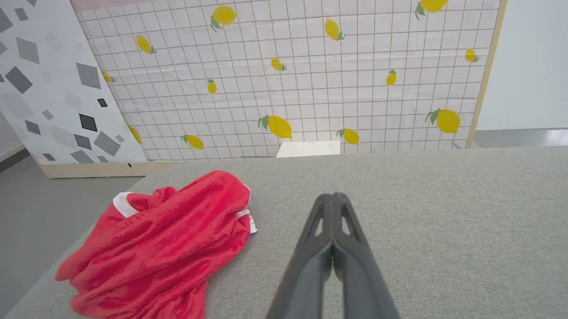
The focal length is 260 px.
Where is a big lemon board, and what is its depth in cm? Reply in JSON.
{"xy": [238, 77], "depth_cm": 84.4}
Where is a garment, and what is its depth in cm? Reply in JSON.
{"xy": [169, 234], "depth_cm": 21.7}
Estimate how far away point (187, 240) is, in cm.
22.5
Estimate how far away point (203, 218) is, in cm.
24.1
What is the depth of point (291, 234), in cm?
29.5
